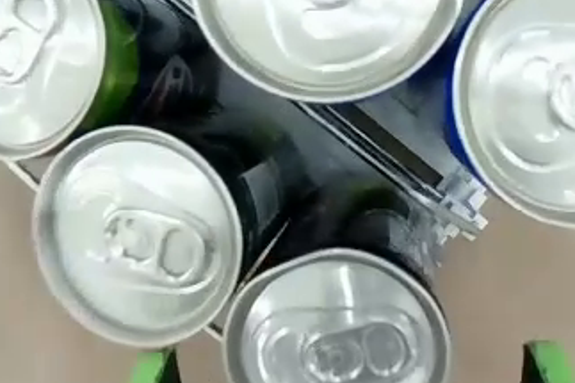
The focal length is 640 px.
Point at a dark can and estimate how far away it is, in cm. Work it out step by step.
Pixel: (337, 335)
Opposite edges: (224, 344), (436, 302)
Size in pixels = sqrt((436 - 224)^2 + (344 - 302)^2) = 216 px
Real size ≈ 5.0 cm
Depth = focal length * real size / size in pixels = 640 * 5.0 / 216 = 14.8 cm
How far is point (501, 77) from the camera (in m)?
0.12
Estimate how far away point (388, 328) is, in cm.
14.1
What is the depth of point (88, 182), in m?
0.14
